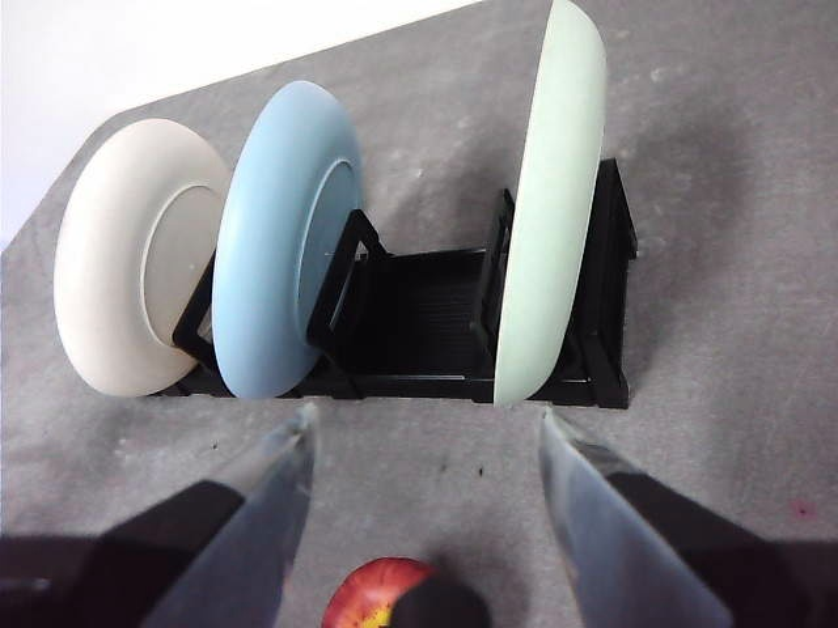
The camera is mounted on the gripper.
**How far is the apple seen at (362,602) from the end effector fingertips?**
Estimated at 16.9 centimetres.

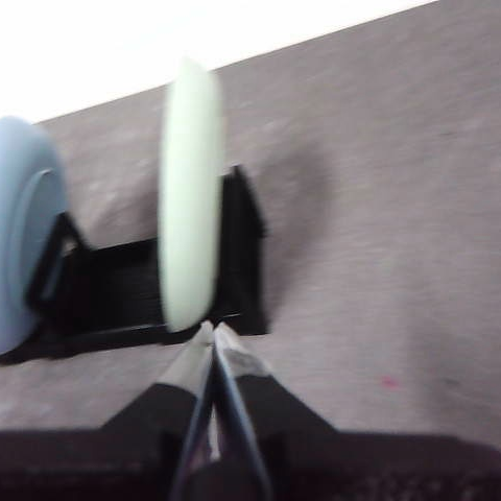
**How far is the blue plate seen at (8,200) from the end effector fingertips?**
Estimated at 24.0 centimetres.

